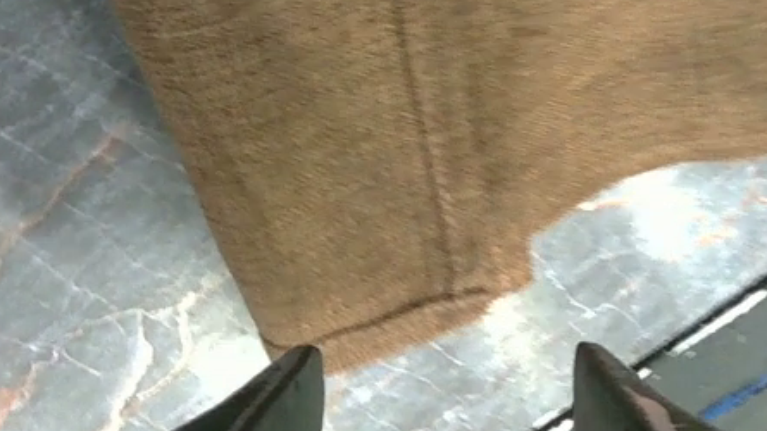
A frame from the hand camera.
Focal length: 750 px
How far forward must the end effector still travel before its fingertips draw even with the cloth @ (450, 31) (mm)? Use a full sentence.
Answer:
The approach depth from the fingertips to the cloth @ (450, 31) is about 48 millimeters.
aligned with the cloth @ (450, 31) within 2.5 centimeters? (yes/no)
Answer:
No.
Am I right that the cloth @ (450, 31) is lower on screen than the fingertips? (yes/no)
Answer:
No.
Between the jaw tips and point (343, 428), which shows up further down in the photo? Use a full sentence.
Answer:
In the photo, point (343, 428) appears further down.
